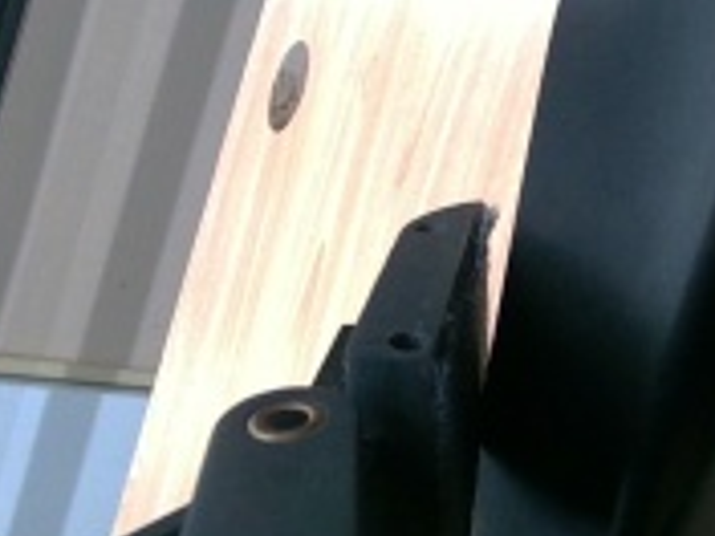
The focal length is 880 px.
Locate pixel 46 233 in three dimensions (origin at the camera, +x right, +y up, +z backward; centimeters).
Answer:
(-45.4, 5.5, -145.9)

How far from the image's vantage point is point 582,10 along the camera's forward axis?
2.81 inches

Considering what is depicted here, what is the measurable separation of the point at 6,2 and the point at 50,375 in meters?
0.625

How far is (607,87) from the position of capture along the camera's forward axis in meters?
0.068

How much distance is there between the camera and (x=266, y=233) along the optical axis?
0.460m

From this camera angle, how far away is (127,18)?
143.5cm

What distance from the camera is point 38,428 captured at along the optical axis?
4.846 ft

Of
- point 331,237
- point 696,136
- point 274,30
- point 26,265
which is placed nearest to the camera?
point 696,136

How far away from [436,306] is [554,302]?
1.1 centimetres

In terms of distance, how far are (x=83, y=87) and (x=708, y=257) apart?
4.814 feet

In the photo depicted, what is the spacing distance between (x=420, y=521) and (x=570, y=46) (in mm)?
43

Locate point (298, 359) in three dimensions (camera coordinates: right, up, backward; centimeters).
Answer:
(-2.3, -3.9, -39.6)

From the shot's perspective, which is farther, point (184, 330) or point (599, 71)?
point (184, 330)

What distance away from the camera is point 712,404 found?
2.41 inches

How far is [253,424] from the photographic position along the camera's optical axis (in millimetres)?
72

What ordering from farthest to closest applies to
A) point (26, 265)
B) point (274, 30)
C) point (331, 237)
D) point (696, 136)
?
point (26, 265) → point (274, 30) → point (331, 237) → point (696, 136)

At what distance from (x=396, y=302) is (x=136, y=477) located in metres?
0.526

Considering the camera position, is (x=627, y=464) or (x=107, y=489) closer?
(x=627, y=464)

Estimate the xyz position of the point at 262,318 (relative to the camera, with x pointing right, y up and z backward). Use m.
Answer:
(-0.043, -0.024, -0.444)

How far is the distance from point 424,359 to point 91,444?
1.520m

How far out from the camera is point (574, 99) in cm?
7.2

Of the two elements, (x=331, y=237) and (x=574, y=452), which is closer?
(x=574, y=452)

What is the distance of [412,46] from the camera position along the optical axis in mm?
355
